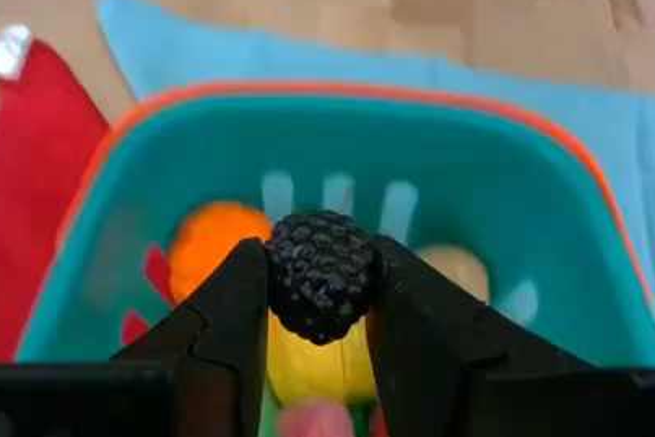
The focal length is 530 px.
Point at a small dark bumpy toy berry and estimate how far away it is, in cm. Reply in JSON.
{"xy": [320, 249], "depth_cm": 9.4}
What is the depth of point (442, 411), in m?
0.066
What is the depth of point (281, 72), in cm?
32.8
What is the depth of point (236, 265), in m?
0.089
